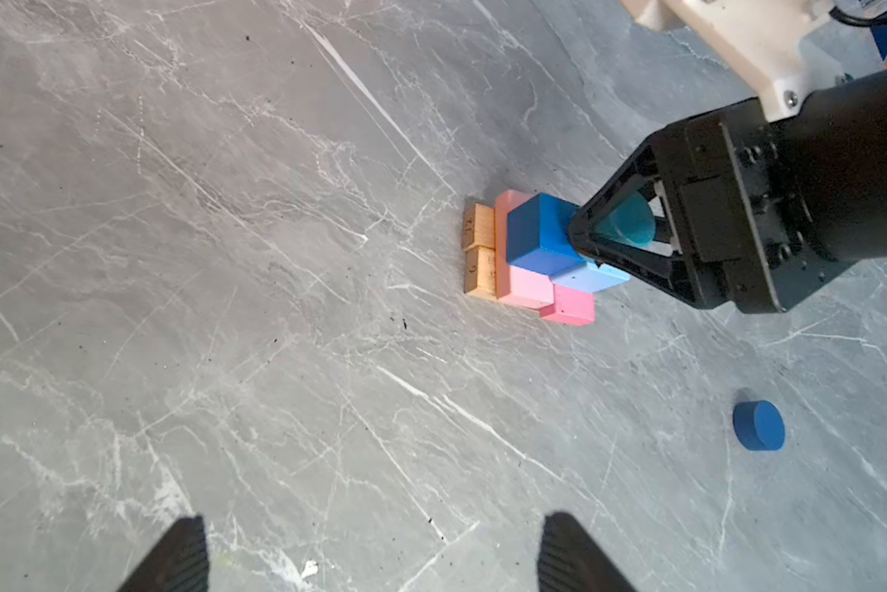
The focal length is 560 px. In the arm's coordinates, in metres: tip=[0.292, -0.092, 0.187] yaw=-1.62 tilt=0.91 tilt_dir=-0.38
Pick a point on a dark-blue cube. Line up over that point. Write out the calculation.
Dark-blue cube: pixel (537, 223)
Where the gripper would land: (213, 502)
Gap right in the image ≈ 0.143 m
Gap up in the image ≈ 0.123 m
Image right, in the arm's axes = (cos(yaw), sin(yaw)) = (cos(-1.62), sin(-1.62)) = (-0.049, -0.999)
Image up, in the arm's axes = (-sin(yaw), cos(yaw)) = (0.999, -0.049)
Move = gap right · image right + gap up · image up = 0.143 · (-0.049, -0.999) + 0.123 · (0.999, -0.049) = (0.116, -0.149) m
Goal = tip + move = (0.292, -0.092) + (0.116, -0.149) = (0.408, -0.241) m
Distance to move = √(0.116² + (-0.149)²) = 0.189 m
Lined up to begin with (within 0.02 m)? 0.189 ≥ 0.02, so no
